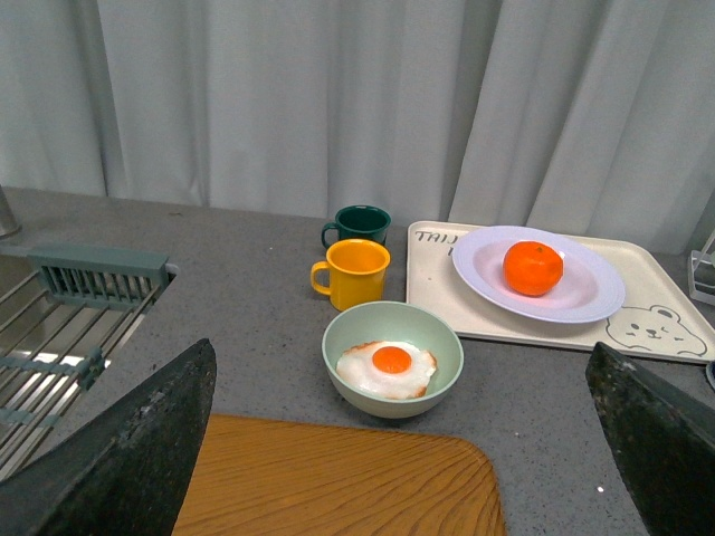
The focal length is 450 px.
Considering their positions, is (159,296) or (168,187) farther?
(168,187)

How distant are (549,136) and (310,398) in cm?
51.6

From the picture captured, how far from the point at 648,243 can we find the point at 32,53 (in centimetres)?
100.3

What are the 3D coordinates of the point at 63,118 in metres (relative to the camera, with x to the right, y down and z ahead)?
(-0.478, -0.254, 0.720)

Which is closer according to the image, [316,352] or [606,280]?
[316,352]

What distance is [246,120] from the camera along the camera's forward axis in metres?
0.686

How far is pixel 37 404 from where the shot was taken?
46.8 centimetres

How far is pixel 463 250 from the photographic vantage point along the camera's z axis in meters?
0.645

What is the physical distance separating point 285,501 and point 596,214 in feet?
2.084

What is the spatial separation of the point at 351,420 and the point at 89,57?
673mm

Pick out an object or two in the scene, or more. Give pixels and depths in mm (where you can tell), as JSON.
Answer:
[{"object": "pale green bowl", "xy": [391, 408], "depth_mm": 378}, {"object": "yellow mug", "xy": [353, 273]}]

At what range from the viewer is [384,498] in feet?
1.138

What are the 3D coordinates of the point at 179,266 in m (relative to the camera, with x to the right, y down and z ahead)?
(-0.251, -0.012, 0.630)

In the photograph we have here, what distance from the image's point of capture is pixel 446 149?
67.7 cm

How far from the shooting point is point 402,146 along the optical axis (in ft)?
2.228

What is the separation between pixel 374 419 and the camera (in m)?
0.422

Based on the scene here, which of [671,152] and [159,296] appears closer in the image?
[159,296]

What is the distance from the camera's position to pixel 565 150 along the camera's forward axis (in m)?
0.642
